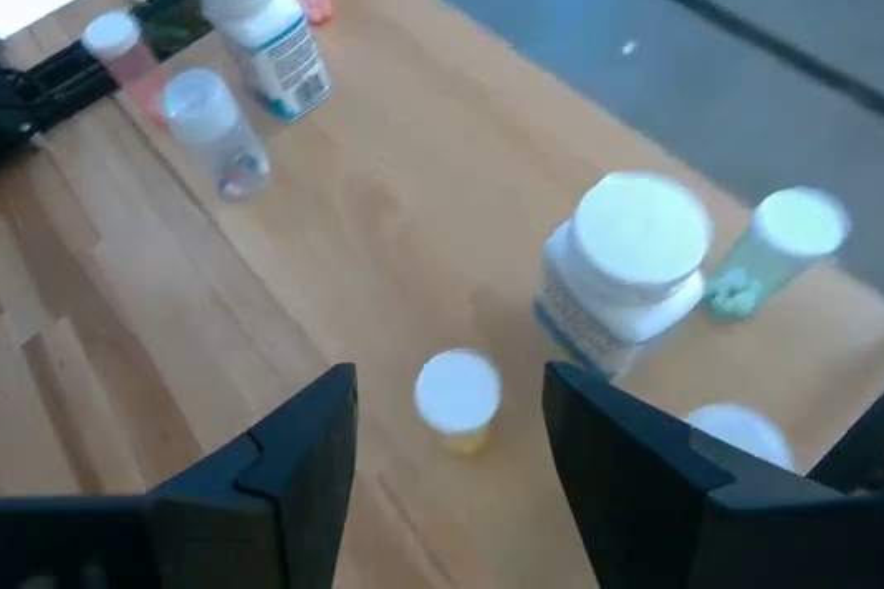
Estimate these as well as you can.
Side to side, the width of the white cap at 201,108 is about 3.1 cm.
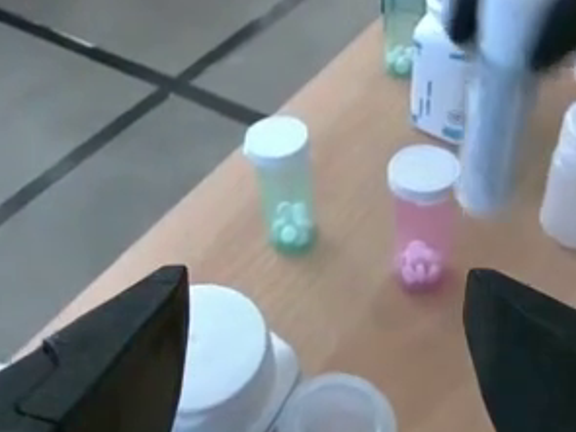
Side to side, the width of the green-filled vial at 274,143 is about 2.2 cm.
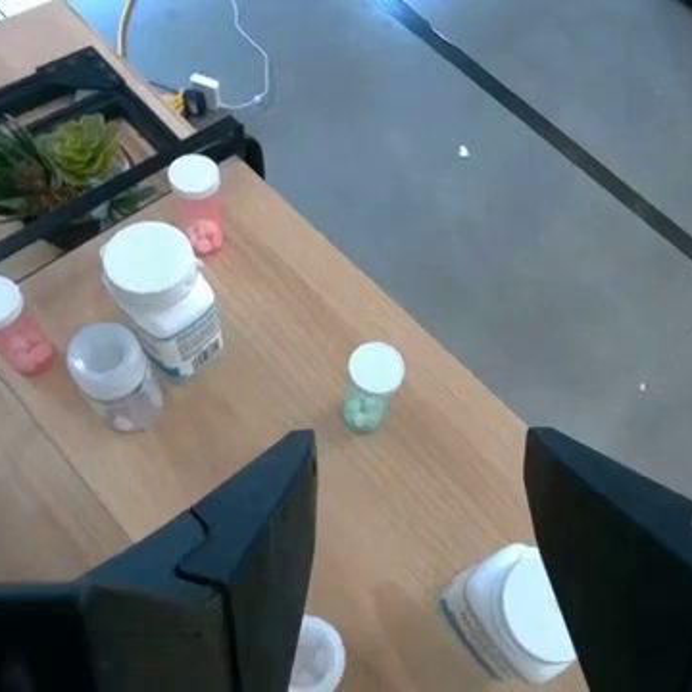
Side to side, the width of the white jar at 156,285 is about 3.9 cm.
